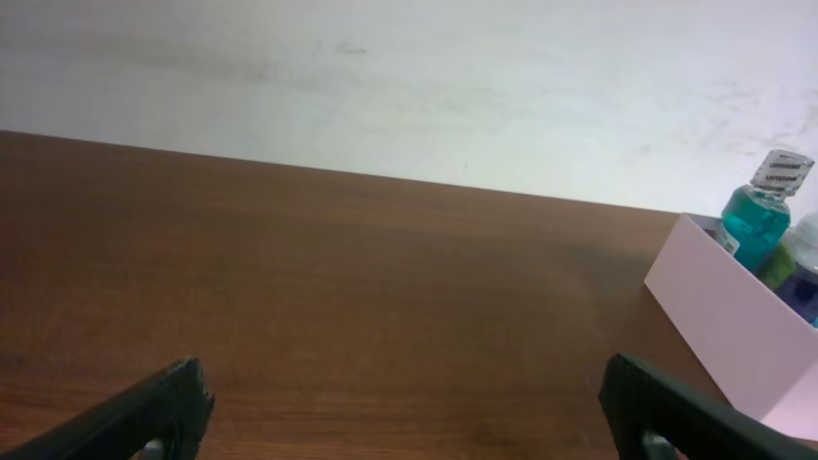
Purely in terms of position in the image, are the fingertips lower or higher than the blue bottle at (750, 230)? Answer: lower
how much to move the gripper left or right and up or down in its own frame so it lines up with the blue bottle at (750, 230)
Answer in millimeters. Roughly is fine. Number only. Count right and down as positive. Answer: (308, 91)
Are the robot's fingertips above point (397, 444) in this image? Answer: yes
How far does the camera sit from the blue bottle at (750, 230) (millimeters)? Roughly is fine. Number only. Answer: 371
